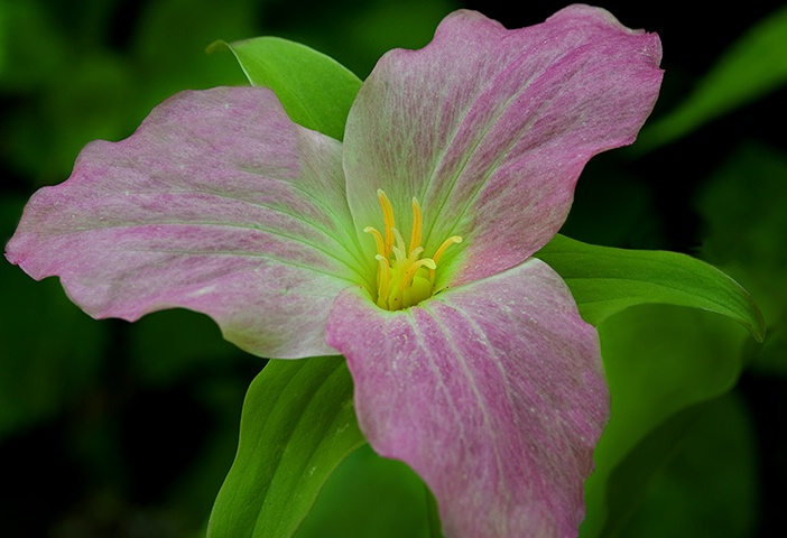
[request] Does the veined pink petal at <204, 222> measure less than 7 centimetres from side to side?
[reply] Yes
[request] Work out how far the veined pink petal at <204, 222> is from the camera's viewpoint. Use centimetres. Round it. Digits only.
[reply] 20
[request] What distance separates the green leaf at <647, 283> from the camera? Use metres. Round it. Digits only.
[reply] 0.21
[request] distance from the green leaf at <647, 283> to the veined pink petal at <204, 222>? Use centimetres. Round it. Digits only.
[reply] 7
